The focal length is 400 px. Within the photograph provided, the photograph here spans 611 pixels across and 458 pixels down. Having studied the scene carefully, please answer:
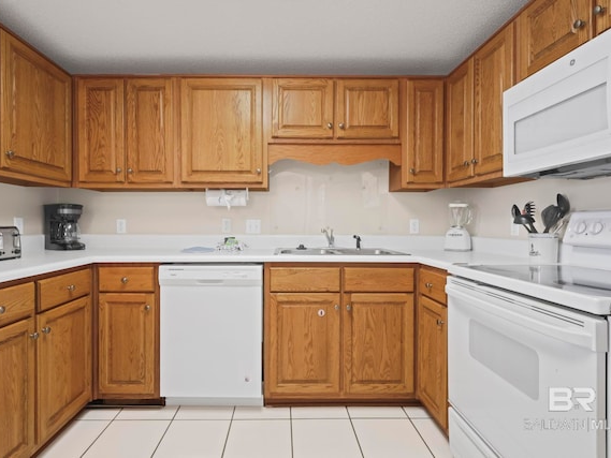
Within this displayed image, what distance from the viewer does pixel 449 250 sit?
276 cm

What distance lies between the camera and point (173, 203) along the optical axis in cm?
298

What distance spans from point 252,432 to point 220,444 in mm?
182

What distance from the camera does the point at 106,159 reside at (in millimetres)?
2648

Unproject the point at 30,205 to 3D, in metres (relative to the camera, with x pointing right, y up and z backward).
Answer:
(-1.83, 0.16, -2.70)

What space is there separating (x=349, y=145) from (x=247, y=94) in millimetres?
745

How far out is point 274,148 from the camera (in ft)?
8.74

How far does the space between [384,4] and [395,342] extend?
1.83 metres

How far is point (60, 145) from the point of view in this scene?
8.27ft

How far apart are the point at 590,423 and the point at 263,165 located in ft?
6.98

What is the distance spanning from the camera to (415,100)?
104 inches

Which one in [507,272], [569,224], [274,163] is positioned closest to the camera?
[507,272]

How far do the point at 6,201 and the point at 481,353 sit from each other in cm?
274

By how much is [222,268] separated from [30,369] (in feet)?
3.28

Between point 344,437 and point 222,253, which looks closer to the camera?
point 344,437

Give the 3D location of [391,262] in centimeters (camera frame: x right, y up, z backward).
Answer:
(51, -20, -236)

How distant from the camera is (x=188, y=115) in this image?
103 inches

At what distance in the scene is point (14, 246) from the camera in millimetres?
2170

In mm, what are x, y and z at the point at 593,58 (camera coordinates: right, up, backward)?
(936, 555, -1291)

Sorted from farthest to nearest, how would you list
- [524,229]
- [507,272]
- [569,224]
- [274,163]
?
[274,163] → [524,229] → [569,224] → [507,272]

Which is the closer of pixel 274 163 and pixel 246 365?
pixel 246 365

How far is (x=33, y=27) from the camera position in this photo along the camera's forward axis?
2212mm

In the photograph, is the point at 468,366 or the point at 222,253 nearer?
the point at 468,366
